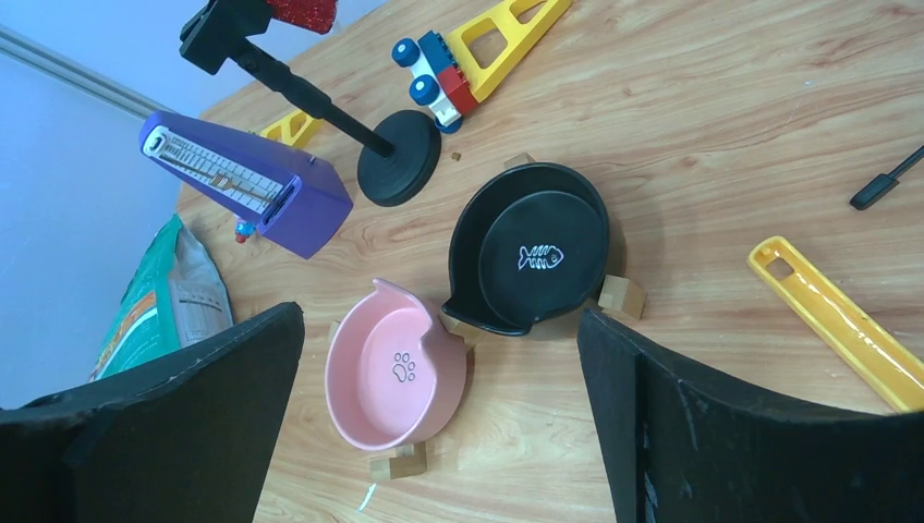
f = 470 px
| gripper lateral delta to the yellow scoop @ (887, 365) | right: 0.220 m |
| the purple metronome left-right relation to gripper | left |
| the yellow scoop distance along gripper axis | 0.026 m |
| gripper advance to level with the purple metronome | 0.294 m |
